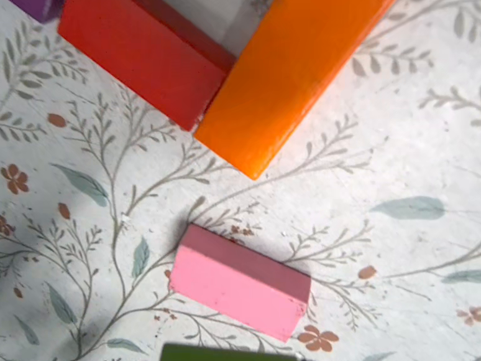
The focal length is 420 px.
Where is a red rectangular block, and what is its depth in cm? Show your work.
Location: (120, 22)
Edges: (113, 76), (167, 3)
Size in pixels = √((167 − 113)² + (76 − 3)²) = 91 px
Real size ≈ 3.1 cm
Depth = focal length × real size / size in pixels = 420 × 3.1 / 91 = 14.3 cm
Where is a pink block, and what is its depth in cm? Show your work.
Location: (223, 274)
Edges: (176, 253), (303, 312)
Size in pixels = √((303 − 176)² + (312 − 253)²) = 140 px
Real size ≈ 6.1 cm
Depth = focal length × real size / size in pixels = 420 × 6.1 / 140 = 18.3 cm
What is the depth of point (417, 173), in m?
0.156
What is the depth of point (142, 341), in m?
0.248
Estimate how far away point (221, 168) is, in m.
0.178
